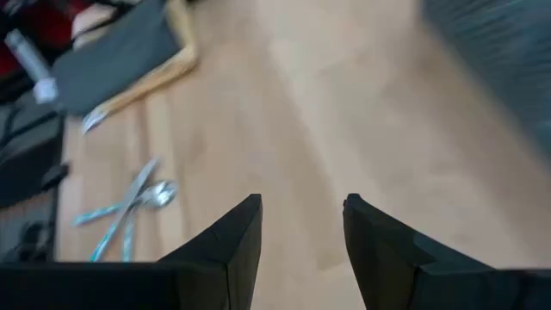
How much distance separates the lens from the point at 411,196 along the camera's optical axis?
11.74 inches

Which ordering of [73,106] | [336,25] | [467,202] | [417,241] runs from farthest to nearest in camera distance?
1. [73,106]
2. [336,25]
3. [467,202]
4. [417,241]

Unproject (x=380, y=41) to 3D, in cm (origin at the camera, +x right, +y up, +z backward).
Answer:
(14.6, 16.1, -38.8)

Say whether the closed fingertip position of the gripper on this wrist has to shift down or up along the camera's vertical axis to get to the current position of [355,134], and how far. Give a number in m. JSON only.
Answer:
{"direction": "up", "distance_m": 0.046}

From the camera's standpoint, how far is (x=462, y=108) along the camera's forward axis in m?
0.317

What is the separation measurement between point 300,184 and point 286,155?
0.045 m

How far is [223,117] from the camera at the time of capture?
422 mm

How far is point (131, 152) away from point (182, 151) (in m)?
0.101

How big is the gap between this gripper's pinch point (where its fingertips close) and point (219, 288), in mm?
61

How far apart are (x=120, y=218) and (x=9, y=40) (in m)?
0.426

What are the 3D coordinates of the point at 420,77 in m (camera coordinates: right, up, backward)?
(0.181, 0.100, -0.348)

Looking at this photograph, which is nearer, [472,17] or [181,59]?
[472,17]

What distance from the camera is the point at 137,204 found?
40.8 centimetres

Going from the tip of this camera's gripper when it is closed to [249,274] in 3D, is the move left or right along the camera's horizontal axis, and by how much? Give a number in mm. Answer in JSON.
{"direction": "left", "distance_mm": 19}

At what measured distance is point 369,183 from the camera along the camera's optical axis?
317mm

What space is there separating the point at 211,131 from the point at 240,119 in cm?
4.9

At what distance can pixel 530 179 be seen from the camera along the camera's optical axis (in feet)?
0.887

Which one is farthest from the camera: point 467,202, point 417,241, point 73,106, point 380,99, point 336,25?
point 73,106

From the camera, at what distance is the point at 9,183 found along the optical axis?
0.527m

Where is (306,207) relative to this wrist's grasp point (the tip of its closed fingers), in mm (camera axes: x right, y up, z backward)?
(24, -41, -220)

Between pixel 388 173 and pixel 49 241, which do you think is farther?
pixel 49 241

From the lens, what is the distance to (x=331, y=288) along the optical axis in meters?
0.288

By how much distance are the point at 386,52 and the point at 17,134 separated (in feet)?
2.470

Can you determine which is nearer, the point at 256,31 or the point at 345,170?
the point at 345,170

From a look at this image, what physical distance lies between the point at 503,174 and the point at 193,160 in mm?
375

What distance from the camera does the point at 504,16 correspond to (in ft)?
0.805

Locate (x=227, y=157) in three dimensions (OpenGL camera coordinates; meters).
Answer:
(-0.069, -0.001, -0.391)
